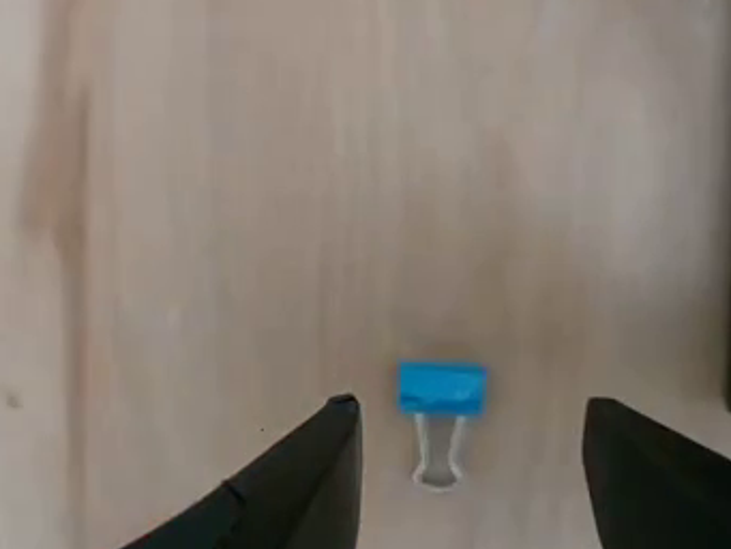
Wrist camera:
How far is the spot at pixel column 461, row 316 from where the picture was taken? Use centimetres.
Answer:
12.7 centimetres
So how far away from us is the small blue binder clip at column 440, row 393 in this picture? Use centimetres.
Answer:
12.5 centimetres
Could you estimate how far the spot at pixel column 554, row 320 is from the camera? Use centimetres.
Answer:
12.5 centimetres
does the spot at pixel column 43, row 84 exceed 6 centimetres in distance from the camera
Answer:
yes
